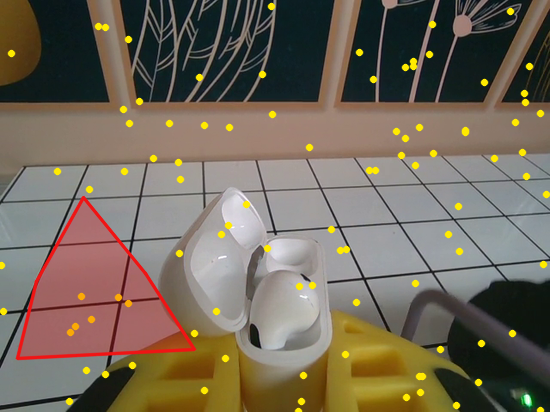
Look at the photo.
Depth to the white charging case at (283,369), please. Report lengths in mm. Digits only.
66
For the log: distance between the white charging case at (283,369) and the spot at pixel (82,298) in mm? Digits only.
396
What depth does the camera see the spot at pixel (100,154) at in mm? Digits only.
593
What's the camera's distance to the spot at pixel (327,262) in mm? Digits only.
460
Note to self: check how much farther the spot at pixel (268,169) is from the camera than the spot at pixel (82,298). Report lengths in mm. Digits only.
241
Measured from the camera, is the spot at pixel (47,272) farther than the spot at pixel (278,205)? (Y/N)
N
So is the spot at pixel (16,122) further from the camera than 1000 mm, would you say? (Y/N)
N
